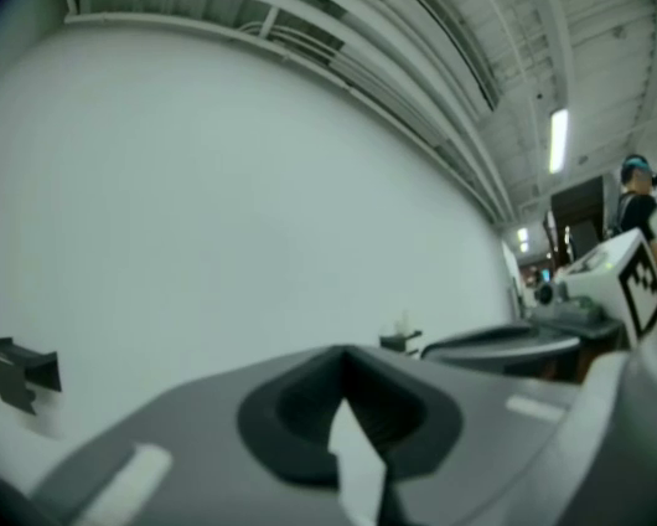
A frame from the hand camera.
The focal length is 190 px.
### Point (376, 130) vs point (211, 320): is the first one farther from the camera? Write 1 for yes and 0 for no.
1

### How far back from the lens is point (324, 280)?
601 millimeters.

### Please give distance of point (470, 278) from point (224, 173).
1892 millimeters.

### Point (422, 209) and point (224, 173): which one is nearer to the camera?
Point (224, 173).

### distance camera point (466, 326)
1185 millimeters.

### So how far away from us is point (470, 278) in this picture?
1426 millimeters.

### Quick check: how far is point (422, 209) from point (324, 280)?
919 millimeters.

